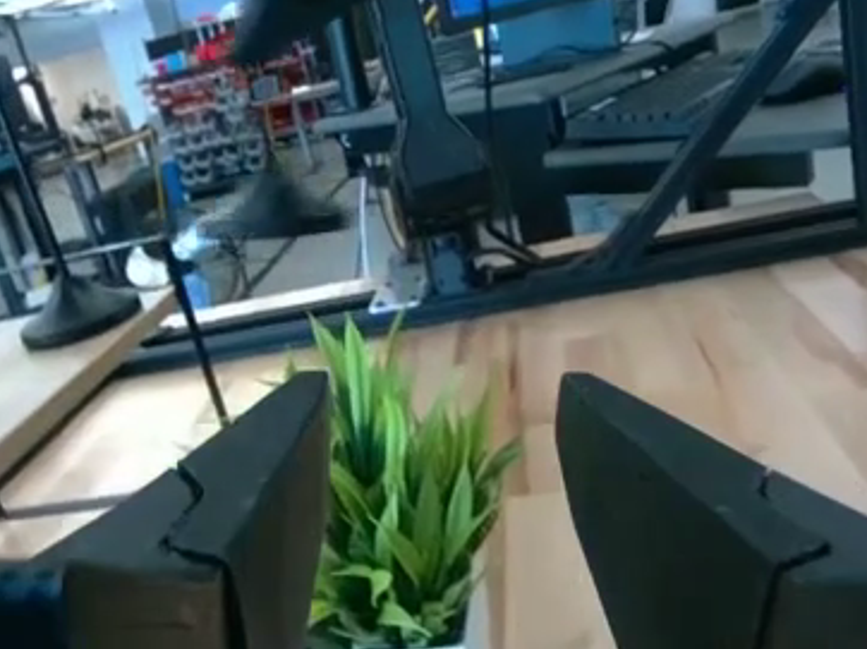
Give the distance from the end effector fingertips to the green plant. (in cm) Round it. Return JSON.
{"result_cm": 16}
